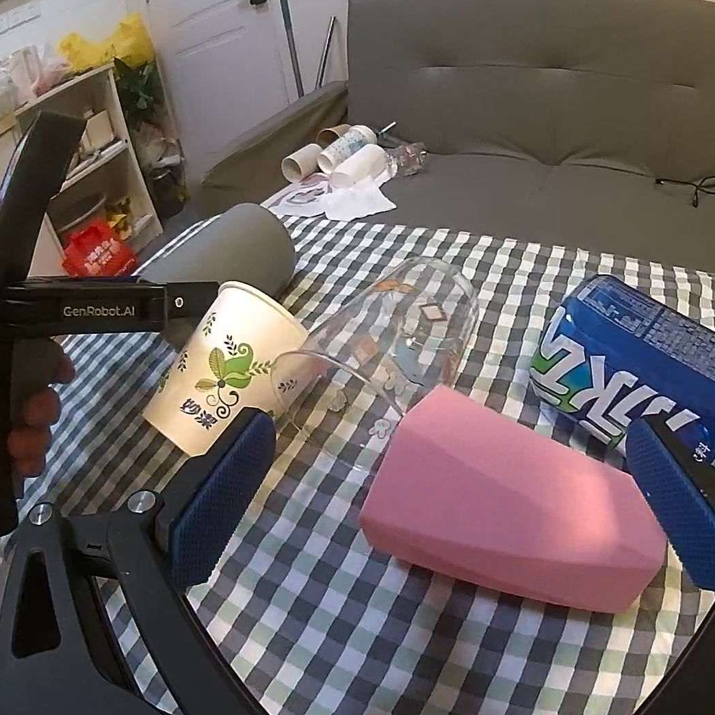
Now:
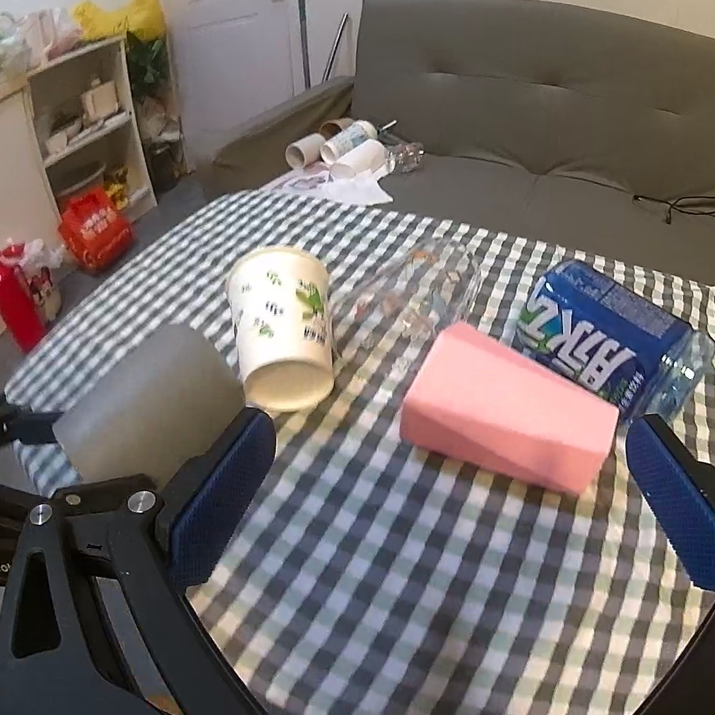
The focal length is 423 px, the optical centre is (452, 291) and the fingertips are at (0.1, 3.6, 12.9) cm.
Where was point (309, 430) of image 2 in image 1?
[268, 521]
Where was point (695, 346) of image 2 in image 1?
out of view
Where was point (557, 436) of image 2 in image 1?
[584, 545]
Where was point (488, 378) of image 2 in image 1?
[483, 470]
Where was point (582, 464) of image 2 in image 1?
[621, 579]
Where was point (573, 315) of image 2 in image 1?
[607, 362]
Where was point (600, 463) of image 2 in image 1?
[648, 583]
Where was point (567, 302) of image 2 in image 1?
[597, 343]
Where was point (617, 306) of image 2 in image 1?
[668, 344]
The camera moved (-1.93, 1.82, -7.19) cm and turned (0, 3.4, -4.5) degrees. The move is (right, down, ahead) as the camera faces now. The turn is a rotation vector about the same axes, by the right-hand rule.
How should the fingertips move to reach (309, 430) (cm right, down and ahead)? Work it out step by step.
Match in image 1: (268, 521)
Lens distortion: too large to triangulate
Depth by eye ≈ 22.8 cm
Right of the camera ≈ -8.4 cm
Down from the camera ≈ 8.1 cm
Offset = (right, down, depth) - fingertips = (-8.4, 8.1, 22.8) - (0.1, 3.6, 12.9) = (-8.5, 4.5, 9.9) cm
Between the fingers? no
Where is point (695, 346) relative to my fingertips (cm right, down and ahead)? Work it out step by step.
Match in image 1: out of view, so can't triangulate
Depth by eye ≈ 19.8 cm
Right of the camera ≈ 13.0 cm
Down from the camera ≈ 2.9 cm
Offset = (right, down, depth) - fingertips = (13.0, 2.9, 19.8) - (0.1, 3.6, 12.9) = (12.9, -0.7, 6.9) cm
Between the fingers? no
